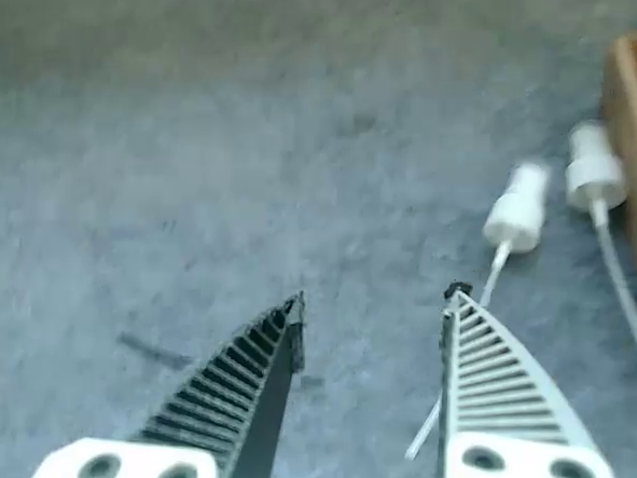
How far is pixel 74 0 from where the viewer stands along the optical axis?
44.7cm

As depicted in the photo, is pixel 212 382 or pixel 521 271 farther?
pixel 521 271

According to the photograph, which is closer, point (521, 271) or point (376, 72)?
point (521, 271)

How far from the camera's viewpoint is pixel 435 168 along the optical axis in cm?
26.0

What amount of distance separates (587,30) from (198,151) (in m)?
0.24

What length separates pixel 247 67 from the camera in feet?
1.12

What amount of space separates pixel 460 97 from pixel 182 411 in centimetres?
24.7

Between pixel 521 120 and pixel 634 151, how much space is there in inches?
2.78

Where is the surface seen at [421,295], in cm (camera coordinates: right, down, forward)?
(4.8, 2.6, 22.5)

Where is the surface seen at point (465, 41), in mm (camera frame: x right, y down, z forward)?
(92, -123, 305)

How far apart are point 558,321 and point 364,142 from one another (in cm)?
13.9

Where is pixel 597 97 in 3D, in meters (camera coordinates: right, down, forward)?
(0.149, -0.075, 0.261)

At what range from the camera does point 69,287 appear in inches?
10.86

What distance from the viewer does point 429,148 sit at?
26.8 cm

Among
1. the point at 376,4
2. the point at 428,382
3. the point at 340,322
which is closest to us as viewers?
the point at 428,382

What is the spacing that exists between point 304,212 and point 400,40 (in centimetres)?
14.1

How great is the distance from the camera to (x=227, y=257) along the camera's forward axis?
10.29 inches

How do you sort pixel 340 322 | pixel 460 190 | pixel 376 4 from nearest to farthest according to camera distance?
pixel 340 322, pixel 460 190, pixel 376 4

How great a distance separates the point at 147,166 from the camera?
313mm

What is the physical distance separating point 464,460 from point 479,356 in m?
0.03

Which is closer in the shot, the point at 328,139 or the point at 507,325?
the point at 507,325

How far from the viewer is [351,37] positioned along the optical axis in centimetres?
33.3

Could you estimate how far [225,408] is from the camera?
9.3 cm
